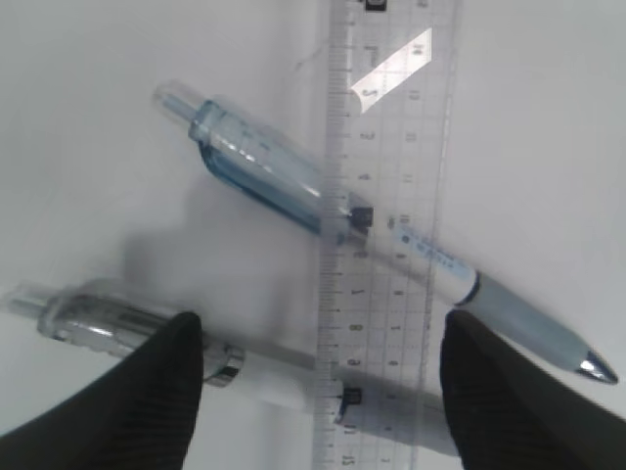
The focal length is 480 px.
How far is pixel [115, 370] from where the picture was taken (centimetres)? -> 9.0 cm
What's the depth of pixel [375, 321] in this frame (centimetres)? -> 13.4 cm
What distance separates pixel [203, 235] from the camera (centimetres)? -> 12.9 cm
